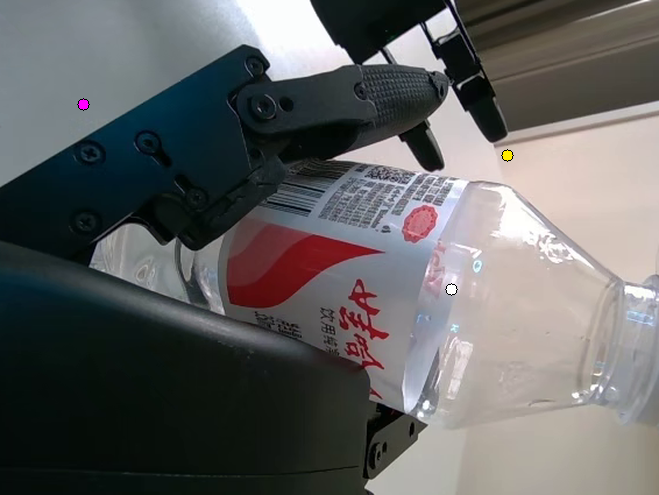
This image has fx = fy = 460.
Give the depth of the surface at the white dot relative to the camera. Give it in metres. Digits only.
0.085
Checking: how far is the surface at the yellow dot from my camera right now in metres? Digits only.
1.051
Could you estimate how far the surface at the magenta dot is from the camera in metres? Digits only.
0.233
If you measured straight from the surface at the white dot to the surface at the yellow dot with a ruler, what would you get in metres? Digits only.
1.064
